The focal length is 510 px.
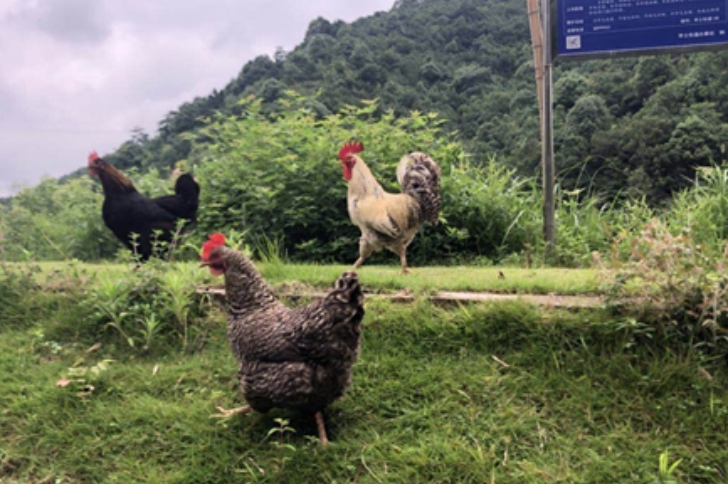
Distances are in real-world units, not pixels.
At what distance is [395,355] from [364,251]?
1566 millimetres

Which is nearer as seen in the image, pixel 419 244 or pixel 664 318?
pixel 664 318

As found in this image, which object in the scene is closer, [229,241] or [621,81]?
[229,241]

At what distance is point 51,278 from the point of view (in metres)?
4.06

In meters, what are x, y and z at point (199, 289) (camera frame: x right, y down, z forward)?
(-1.17, 0.34, 3.58)

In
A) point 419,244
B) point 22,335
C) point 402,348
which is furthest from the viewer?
point 419,244

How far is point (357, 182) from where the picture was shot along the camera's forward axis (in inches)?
168

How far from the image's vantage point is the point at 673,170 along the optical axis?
7160 mm

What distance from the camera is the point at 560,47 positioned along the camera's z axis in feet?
16.1

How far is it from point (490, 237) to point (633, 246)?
317 cm

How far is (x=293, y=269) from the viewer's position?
4187 mm

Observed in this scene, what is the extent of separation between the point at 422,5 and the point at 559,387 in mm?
17303

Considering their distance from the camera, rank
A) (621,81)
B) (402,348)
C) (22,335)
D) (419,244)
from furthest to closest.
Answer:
(621,81)
(419,244)
(22,335)
(402,348)

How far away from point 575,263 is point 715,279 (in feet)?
8.18

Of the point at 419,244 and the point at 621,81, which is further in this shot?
the point at 621,81

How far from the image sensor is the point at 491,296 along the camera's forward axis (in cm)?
315

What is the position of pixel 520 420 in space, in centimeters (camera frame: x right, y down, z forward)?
(74, 84, 238)

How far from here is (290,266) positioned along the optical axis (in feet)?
14.4

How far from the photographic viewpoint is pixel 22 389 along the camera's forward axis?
3050mm

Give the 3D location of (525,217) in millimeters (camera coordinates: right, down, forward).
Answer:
(1916, -286, 6050)

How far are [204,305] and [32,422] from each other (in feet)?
3.86

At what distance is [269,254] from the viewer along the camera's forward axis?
485 cm

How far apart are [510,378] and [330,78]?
475 inches
